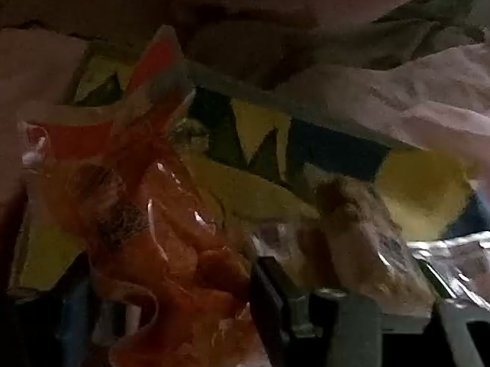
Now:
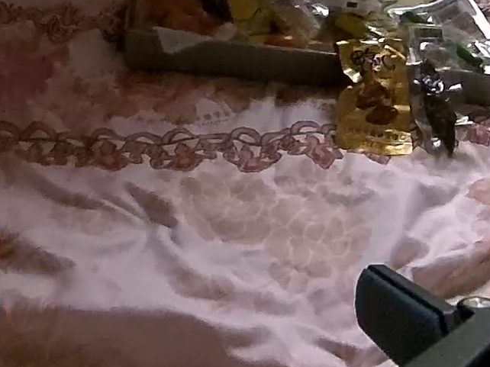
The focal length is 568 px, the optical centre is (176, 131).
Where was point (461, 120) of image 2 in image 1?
out of view
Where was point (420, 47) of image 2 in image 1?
out of view
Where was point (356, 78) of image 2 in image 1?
out of view
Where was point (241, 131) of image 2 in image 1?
out of view
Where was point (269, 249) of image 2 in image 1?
out of view
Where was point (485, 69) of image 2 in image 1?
out of view
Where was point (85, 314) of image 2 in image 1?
out of view
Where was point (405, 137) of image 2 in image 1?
out of view
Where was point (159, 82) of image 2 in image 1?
out of view
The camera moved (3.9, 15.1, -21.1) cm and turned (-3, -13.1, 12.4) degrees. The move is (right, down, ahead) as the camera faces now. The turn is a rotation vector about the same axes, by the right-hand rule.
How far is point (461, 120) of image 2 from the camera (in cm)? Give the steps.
In image 1: out of view, so can't triangulate
Estimated depth ≈ 41.6 cm
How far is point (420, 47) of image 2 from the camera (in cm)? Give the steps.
In image 1: out of view, so can't triangulate
Estimated depth ≈ 44.6 cm
